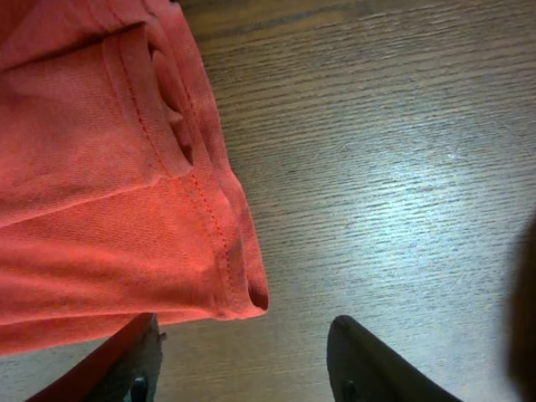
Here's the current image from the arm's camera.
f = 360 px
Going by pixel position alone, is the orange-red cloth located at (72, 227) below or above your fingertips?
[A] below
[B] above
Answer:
[B] above
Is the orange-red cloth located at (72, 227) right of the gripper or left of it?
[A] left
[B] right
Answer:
[A] left
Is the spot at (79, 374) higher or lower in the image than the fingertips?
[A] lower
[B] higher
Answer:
[A] lower
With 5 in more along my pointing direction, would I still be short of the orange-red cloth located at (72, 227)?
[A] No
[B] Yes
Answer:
[A] No
